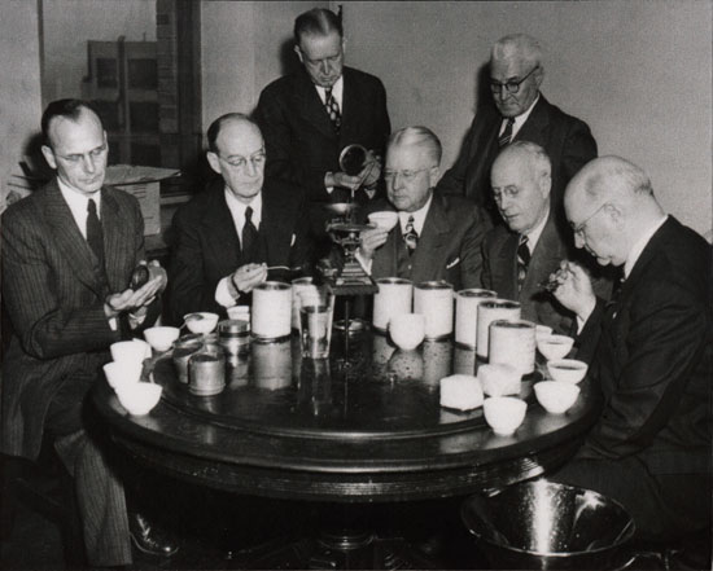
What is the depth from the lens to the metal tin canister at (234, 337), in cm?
259.2
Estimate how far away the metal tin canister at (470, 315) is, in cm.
272.5
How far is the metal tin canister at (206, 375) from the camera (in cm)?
222.9
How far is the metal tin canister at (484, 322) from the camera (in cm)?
253.7
